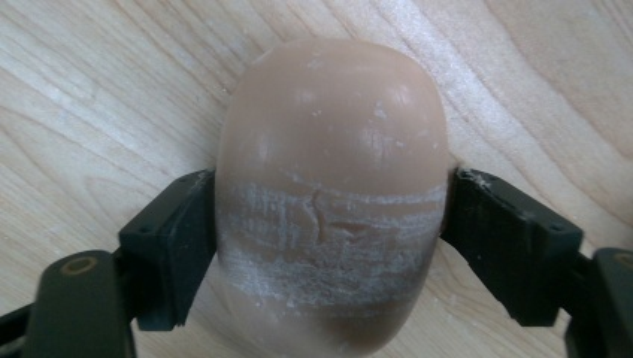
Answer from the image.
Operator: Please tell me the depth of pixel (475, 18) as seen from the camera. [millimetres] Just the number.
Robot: 82
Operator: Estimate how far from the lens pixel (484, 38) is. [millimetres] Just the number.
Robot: 84
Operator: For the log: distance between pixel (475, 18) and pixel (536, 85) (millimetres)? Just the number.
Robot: 26
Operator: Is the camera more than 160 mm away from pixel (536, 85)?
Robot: Nope
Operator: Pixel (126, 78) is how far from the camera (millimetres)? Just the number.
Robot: 87
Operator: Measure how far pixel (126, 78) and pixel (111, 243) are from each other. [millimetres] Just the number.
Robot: 54
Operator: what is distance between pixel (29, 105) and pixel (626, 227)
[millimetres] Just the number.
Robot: 183
